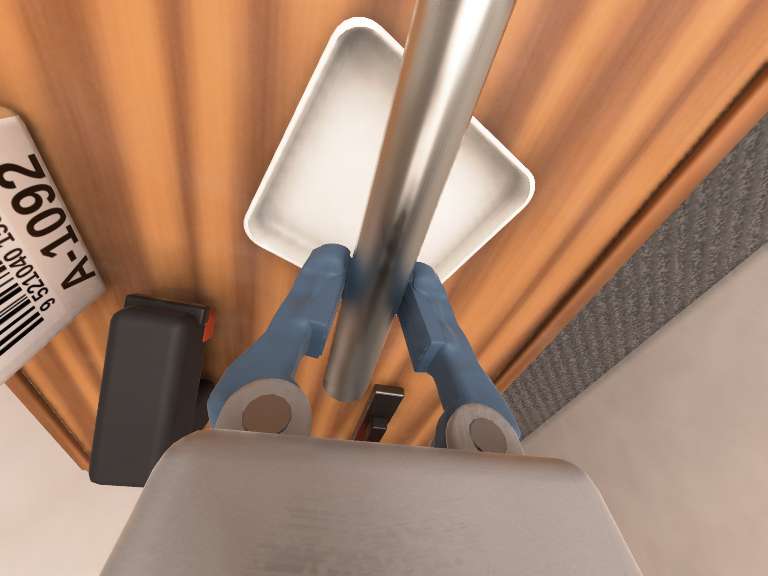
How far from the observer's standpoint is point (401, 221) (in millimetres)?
87

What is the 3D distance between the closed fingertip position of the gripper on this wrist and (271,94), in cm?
11.8

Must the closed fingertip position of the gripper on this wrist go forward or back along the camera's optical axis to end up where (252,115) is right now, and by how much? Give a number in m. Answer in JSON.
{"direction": "forward", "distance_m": 0.042}

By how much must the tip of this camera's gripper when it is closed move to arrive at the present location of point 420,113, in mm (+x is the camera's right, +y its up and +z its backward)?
(13, 38, 50)

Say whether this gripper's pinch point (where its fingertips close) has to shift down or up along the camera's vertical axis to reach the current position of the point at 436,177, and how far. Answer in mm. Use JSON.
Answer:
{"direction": "up", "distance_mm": 25}

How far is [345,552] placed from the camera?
1.42 inches

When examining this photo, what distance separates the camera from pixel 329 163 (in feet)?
0.59

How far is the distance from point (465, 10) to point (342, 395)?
0.13m

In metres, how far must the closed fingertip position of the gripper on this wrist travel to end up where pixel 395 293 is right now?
0.02

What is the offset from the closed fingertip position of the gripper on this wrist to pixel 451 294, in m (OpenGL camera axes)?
(0.061, -0.010, -0.127)

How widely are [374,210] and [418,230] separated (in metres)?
0.01

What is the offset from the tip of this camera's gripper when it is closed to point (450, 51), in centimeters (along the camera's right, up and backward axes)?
(1.9, 4.7, 5.8)

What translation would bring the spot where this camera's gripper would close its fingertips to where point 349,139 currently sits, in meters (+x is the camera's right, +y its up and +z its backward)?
(-0.015, 0.080, -0.048)

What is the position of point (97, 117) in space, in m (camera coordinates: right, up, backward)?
(-0.157, 0.094, -0.164)

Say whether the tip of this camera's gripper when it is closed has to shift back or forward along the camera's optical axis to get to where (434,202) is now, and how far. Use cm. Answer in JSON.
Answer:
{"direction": "back", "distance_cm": 3.6}

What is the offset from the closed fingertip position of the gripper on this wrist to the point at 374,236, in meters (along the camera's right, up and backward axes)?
(0.002, 0.011, 0.032)

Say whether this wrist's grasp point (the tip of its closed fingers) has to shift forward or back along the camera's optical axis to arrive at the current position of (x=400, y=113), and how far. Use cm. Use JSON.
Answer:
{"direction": "back", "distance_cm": 4.8}

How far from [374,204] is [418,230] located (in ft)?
0.05

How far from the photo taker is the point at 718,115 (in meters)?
0.17

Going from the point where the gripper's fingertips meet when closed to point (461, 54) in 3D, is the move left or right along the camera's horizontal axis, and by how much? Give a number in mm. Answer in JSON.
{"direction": "right", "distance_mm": 22}
